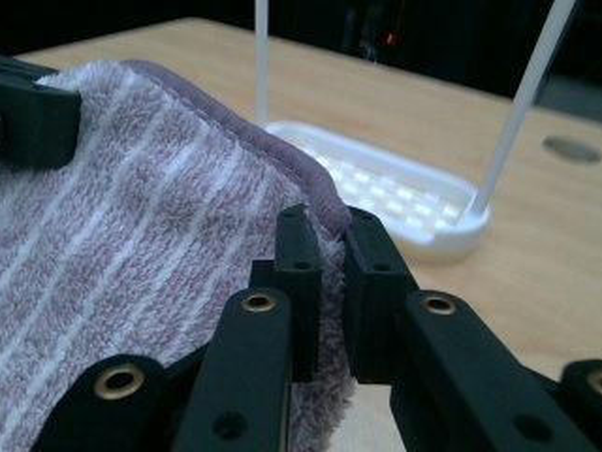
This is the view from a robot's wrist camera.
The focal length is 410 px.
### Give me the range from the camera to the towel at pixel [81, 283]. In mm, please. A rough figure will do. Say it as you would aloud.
One hundred sixteen millimetres.

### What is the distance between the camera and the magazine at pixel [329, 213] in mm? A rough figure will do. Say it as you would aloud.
Not in frame.

